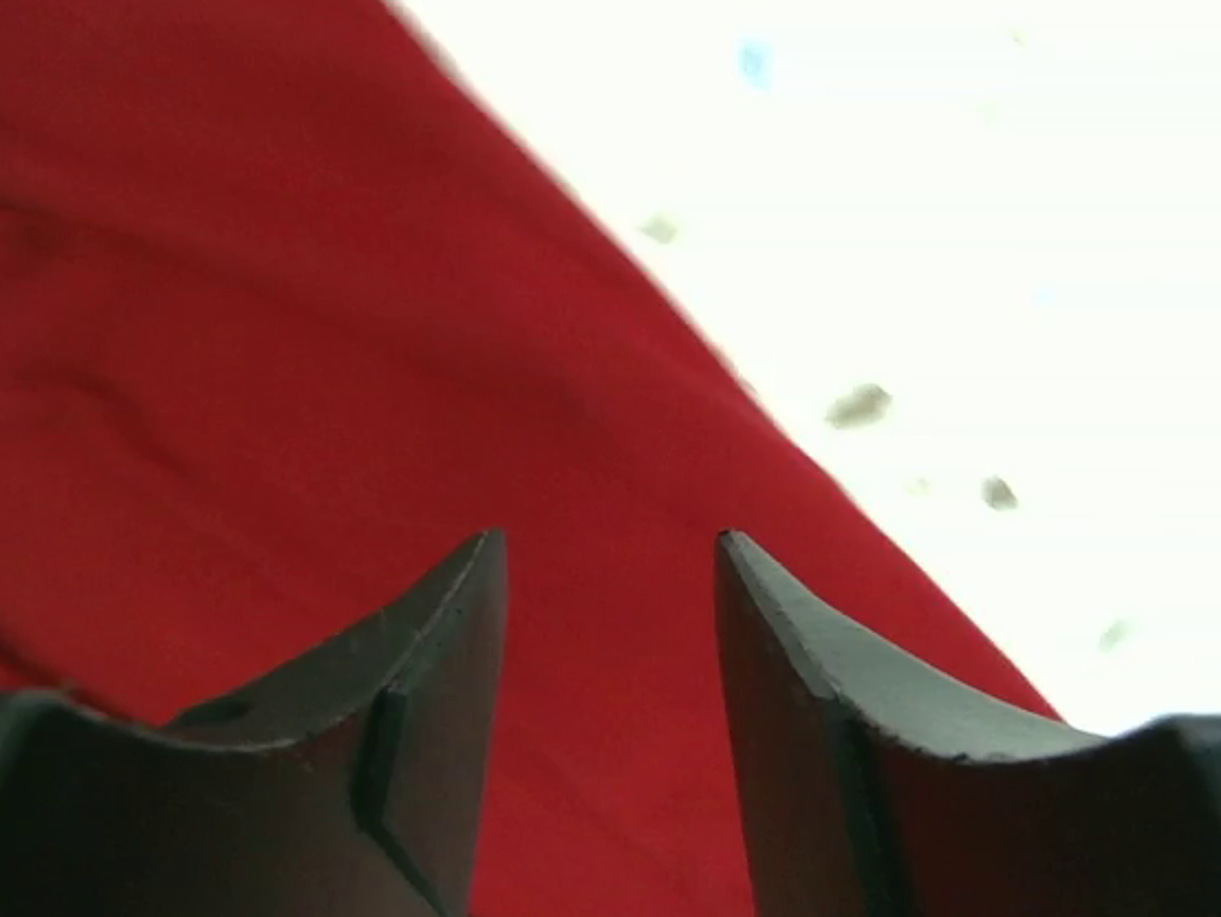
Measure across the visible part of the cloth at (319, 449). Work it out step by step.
True size ≈ 15.2 cm
Edge pixels: (71, 686), (574, 207)
Size in pixels = √((574 - 71)² + (686 - 207)²) = 695 px
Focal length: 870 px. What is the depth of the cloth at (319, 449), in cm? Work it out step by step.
Depth = focal length × true size / size in pixels = 870 × 15.2 / 695 = 19.0 cm
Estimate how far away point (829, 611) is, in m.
0.102
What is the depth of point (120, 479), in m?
0.180
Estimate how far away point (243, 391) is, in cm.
17.9
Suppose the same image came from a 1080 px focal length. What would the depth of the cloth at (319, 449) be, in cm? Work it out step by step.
Depth = focal length × true size / size in pixels = 1080 × 15.2 / 695 = 23.6 cm
